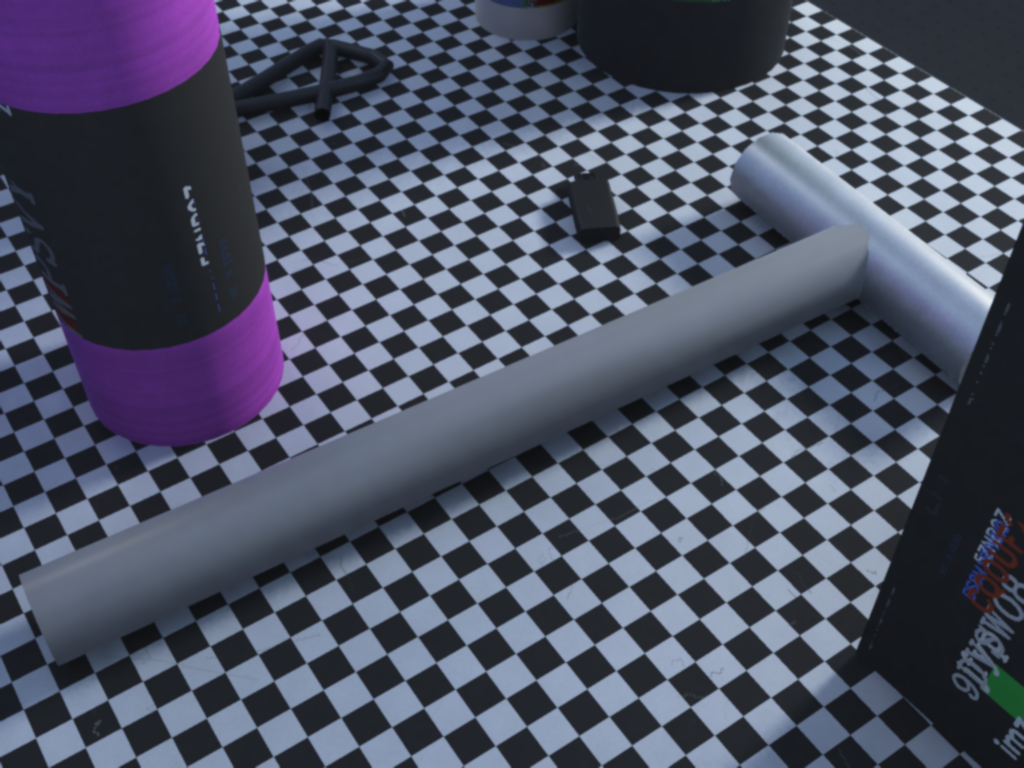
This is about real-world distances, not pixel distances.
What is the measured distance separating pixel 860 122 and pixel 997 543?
26.3 centimetres

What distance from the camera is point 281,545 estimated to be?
31.1 cm

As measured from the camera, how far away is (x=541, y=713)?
0.296 m

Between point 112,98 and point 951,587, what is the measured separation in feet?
0.708

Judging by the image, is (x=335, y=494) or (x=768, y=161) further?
(x=768, y=161)

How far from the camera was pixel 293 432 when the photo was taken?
0.359 meters

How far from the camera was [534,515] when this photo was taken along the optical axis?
1.109ft

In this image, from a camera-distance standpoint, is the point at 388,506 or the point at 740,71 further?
the point at 740,71

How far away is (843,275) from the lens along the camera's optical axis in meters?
0.377

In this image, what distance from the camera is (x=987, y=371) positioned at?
228 millimetres

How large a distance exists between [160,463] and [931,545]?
0.213 metres

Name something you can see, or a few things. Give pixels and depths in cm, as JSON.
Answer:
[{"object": "hammer", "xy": [525, 403], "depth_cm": 33.6}]

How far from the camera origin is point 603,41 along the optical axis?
486 mm

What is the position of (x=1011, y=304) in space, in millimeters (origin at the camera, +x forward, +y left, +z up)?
(216, -89, 14)

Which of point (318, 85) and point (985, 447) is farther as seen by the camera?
point (318, 85)

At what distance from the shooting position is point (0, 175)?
446 mm

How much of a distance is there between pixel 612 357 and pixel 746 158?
0.112 metres

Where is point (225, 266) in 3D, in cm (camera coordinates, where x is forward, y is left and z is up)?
(32.2, 7.6, 3.1)
